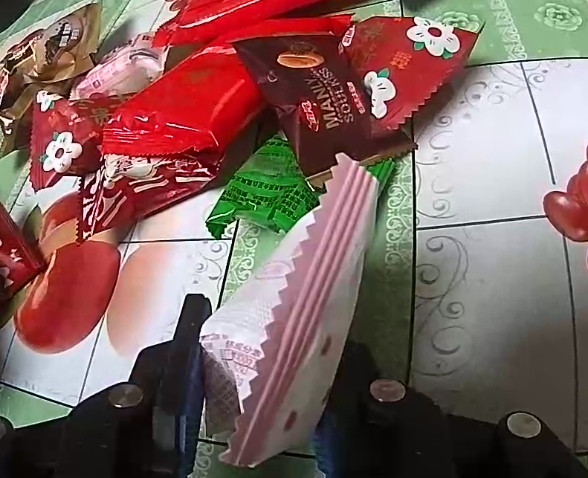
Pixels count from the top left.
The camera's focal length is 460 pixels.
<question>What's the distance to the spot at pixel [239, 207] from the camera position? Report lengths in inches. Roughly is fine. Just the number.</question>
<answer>6</answer>
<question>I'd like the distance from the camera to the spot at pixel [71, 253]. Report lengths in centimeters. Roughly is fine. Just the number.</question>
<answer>18</answer>
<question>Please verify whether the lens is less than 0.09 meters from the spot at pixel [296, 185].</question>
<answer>No</answer>
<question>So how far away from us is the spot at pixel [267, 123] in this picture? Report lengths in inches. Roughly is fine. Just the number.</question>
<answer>6</answer>
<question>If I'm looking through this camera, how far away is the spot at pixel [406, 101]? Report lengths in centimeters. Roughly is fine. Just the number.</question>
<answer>14</answer>
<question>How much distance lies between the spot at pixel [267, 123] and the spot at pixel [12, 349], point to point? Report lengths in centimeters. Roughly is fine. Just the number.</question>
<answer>14</answer>
